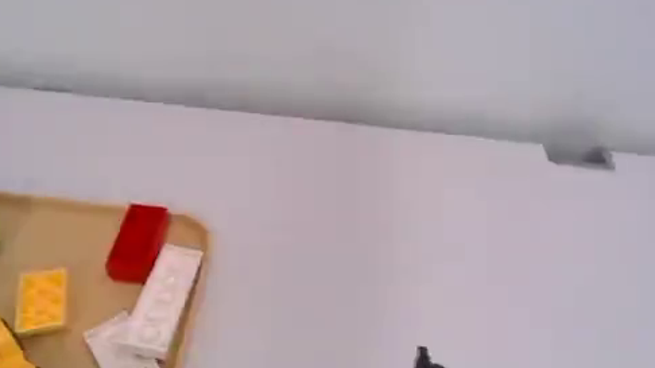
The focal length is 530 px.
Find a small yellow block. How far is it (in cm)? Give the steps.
Position in the image: (42, 297)
Endpoints: (16, 301), (65, 301)
Span in pixels = 65 - 16 = 49 px
Actual span ≈ 3.3 cm
Depth = focal length * actual span / span in pixels = 530 * 3.3 / 49 = 35.7 cm
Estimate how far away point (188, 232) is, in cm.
44.8
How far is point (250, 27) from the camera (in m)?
0.527
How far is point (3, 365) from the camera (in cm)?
33.7
